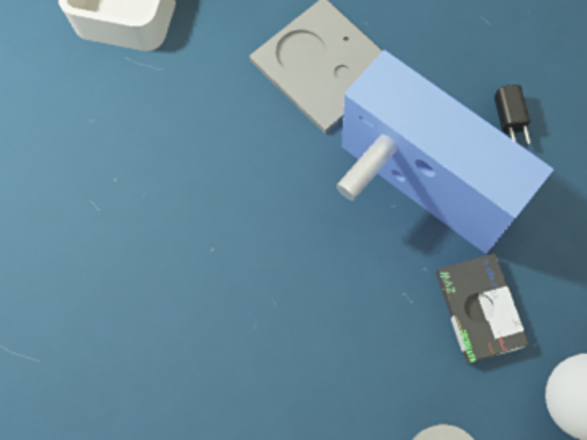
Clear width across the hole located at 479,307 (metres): 0.025
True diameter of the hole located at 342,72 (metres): 0.016
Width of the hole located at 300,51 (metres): 0.047
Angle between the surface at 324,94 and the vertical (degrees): 90
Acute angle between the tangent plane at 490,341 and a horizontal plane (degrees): 0
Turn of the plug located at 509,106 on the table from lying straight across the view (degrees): 82
